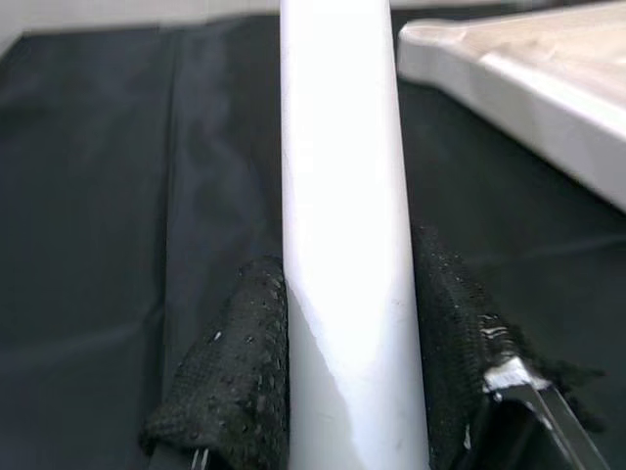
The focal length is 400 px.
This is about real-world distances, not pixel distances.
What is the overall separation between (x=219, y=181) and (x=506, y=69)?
20.6cm

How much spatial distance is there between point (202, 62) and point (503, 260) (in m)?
0.327

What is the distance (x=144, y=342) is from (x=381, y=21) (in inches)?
5.91

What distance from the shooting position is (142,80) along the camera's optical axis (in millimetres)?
354

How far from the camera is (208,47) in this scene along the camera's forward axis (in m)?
0.413

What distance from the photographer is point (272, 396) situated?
6.3cm

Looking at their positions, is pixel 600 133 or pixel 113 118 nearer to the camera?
pixel 600 133

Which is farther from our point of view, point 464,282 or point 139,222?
point 139,222

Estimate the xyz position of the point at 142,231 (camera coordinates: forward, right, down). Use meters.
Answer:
(0.216, -0.094, -0.001)

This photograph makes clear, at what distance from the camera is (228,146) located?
0.276 metres

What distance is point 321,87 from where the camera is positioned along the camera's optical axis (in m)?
0.088

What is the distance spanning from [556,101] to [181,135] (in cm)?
24.5

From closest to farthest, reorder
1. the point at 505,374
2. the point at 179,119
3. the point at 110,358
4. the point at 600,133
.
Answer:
the point at 505,374 < the point at 110,358 < the point at 600,133 < the point at 179,119

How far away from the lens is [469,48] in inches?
11.76

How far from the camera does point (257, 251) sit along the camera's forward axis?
0.675ft

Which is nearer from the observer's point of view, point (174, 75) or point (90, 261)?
point (90, 261)

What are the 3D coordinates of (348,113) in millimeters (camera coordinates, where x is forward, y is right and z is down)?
(86, 7, -26)

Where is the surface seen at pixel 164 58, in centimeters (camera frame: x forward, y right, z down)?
(39.3, -14.9, -17.3)

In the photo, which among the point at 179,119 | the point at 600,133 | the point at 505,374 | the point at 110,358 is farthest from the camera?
the point at 179,119

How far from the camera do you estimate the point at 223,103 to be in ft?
1.054

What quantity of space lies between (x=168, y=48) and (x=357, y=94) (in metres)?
0.397

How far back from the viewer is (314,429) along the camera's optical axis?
0.238 feet

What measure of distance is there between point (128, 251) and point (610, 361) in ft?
0.749
